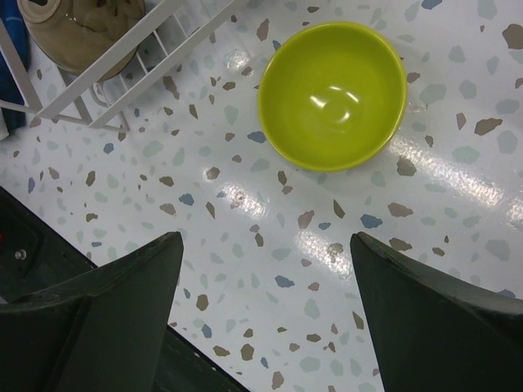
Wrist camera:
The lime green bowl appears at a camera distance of 273 mm.
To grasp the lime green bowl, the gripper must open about 110 mm.
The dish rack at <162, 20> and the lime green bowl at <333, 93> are 145 mm apart.
